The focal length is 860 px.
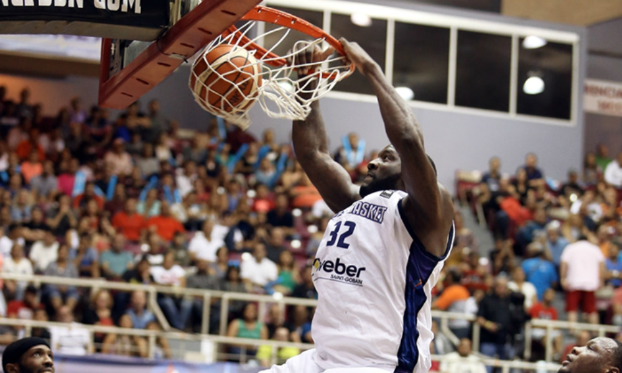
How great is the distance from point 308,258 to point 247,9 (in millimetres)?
9621

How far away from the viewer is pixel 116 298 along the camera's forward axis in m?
10.9

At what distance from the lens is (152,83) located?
163 inches

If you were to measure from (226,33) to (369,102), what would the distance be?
1408 centimetres

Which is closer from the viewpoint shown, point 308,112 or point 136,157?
point 308,112

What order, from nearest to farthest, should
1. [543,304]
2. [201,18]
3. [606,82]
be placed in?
[201,18], [543,304], [606,82]

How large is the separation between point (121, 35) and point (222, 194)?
9924mm

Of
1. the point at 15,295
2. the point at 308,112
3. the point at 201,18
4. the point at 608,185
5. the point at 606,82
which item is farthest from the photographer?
the point at 606,82

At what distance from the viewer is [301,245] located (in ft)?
44.4

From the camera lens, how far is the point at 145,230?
40.9 feet

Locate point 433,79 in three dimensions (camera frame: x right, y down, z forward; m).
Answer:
(2.66, -2.32, 18.62)

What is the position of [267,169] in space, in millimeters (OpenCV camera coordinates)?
(-767, -299, 15062)

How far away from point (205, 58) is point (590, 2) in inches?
732

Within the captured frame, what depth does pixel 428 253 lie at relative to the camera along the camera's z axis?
13.1ft

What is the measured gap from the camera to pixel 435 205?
3877mm

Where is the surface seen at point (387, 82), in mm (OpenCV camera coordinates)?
(380, -516, 4266)

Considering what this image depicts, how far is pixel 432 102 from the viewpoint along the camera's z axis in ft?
61.2

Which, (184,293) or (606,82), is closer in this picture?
(184,293)

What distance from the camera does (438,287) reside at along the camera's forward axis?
1257cm

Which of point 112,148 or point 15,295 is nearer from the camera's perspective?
point 15,295

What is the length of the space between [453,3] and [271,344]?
12.5 metres

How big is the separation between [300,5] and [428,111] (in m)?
3.54

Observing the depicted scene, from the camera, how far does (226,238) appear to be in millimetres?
12781
